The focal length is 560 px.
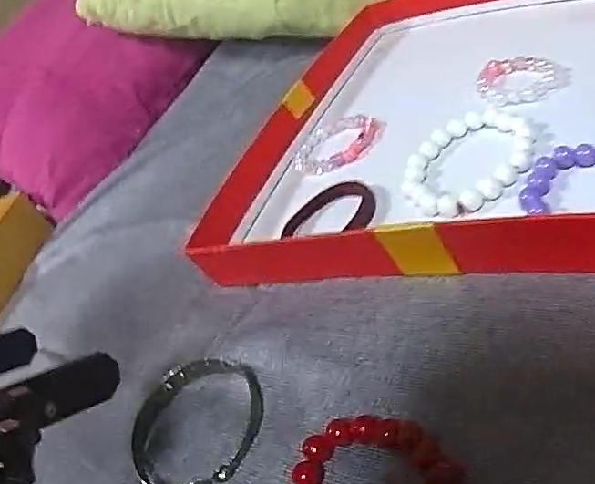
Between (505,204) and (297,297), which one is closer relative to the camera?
(505,204)

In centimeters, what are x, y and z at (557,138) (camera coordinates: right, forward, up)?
(11.2, 23.0, 5.1)

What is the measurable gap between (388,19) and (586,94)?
220mm

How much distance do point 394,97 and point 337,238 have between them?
0.503ft

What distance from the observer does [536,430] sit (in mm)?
143

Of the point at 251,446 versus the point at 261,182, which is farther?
the point at 261,182

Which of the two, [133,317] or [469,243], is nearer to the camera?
[469,243]

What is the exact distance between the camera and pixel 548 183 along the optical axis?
0.684 ft

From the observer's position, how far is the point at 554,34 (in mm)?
308

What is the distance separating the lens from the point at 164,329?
29.3cm

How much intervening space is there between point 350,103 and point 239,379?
0.695 ft

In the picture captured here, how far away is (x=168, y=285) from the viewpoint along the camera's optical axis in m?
0.326

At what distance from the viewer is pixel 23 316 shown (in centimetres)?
45.6

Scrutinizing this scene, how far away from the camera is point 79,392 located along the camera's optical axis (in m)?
0.191

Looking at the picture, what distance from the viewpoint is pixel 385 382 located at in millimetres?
187

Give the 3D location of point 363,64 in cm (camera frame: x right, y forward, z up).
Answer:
(4.3, 41.0, 13.6)

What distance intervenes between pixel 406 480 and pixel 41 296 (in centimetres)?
39.6
